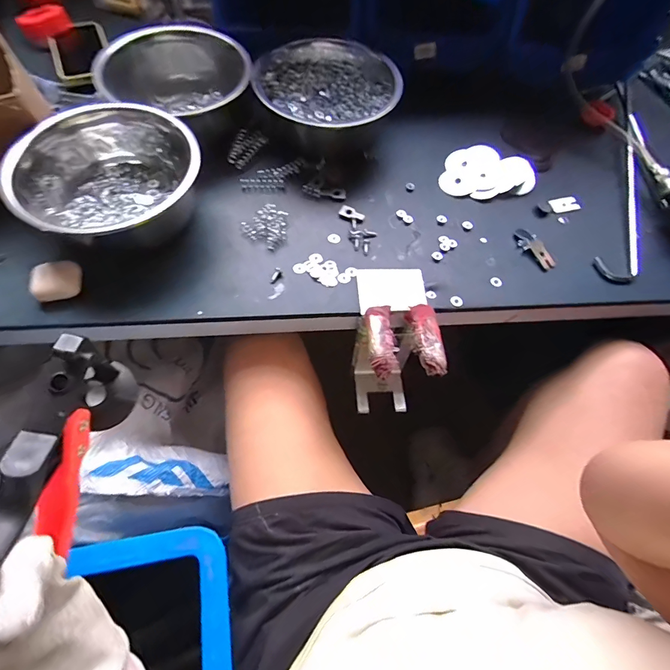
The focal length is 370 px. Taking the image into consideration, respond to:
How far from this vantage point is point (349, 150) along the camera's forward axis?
0.500 m

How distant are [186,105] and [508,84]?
1.482 ft

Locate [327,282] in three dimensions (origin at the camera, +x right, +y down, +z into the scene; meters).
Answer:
(-0.009, -0.060, 0.418)

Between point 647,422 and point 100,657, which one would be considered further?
point 647,422

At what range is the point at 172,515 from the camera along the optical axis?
518 millimetres

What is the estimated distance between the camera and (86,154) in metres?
0.380

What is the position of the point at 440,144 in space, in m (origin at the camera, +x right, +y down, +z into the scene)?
(0.151, -0.271, 0.521)

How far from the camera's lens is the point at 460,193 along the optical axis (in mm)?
491

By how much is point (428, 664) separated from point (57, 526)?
0.289m

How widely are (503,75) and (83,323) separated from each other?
1.992ft

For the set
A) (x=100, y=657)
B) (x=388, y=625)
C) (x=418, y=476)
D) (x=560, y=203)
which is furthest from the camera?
(x=418, y=476)

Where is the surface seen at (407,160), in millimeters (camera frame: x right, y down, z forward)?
(100, -241, 504)

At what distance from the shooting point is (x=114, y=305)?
401 millimetres

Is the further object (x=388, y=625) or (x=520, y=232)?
(x=520, y=232)

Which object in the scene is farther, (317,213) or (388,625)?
(317,213)

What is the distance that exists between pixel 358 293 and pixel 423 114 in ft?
1.030

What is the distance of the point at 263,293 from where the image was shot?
1.343ft

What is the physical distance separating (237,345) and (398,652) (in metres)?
0.341

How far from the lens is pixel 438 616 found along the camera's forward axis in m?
0.314

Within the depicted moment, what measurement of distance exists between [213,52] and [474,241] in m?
0.416

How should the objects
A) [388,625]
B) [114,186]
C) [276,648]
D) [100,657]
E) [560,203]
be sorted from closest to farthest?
[100,657]
[388,625]
[276,648]
[114,186]
[560,203]

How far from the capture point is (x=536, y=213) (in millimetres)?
483

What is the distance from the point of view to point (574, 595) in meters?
0.374
